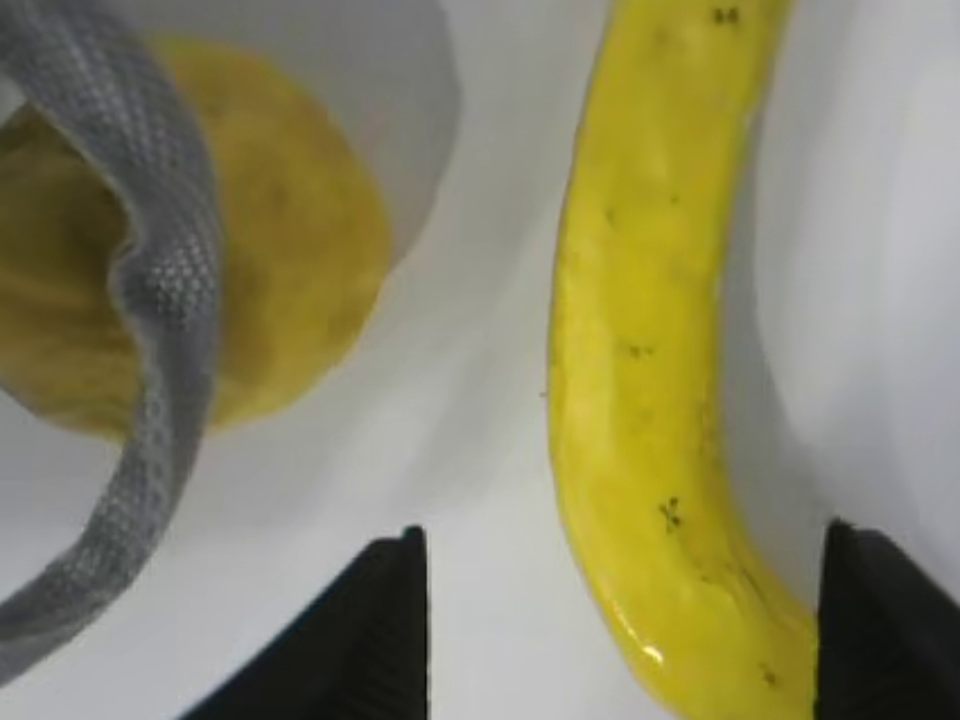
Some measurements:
**Question:** Hey, is the banana located at x=669, y=353 within 6 inches of your fingertips right now?
**Answer:** yes

